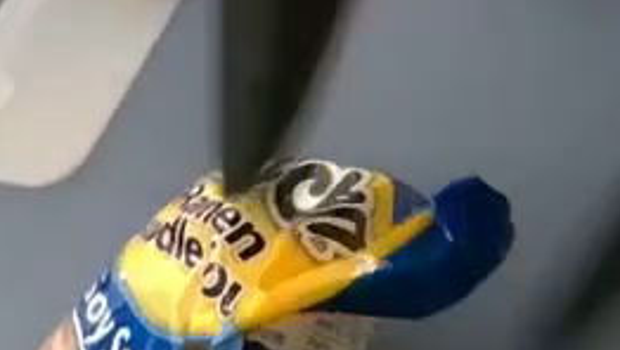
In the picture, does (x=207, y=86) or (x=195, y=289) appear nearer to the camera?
(x=195, y=289)

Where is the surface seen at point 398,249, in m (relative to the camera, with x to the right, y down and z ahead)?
(0.011, 0.010, 0.103)

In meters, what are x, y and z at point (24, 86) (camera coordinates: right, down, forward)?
(-0.090, -0.029, 0.233)

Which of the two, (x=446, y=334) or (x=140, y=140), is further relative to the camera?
(x=140, y=140)

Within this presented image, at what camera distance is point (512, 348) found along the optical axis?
0.598ft

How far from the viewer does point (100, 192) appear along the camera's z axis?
25.7 cm

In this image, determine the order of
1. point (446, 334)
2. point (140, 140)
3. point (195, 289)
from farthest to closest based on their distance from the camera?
1. point (140, 140)
2. point (446, 334)
3. point (195, 289)

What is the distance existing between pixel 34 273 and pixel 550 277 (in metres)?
0.154

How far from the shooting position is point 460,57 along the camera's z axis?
0.247 metres

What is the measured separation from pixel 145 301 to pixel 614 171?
0.134 meters

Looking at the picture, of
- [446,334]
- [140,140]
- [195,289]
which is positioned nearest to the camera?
[195,289]

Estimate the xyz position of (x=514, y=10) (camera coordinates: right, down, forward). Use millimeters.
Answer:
(59, -49, 252)

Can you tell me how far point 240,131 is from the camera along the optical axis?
11.1 cm

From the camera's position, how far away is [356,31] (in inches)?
10.58

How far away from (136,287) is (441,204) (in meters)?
0.048

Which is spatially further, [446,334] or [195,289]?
[446,334]

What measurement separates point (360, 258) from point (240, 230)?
0.064 ft

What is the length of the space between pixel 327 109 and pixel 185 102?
5.5cm

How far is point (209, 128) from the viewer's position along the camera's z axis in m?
0.261

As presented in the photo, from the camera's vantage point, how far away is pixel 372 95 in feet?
0.813

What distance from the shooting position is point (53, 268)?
24.1 cm

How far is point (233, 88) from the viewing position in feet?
0.361

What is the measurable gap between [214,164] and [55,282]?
64 millimetres
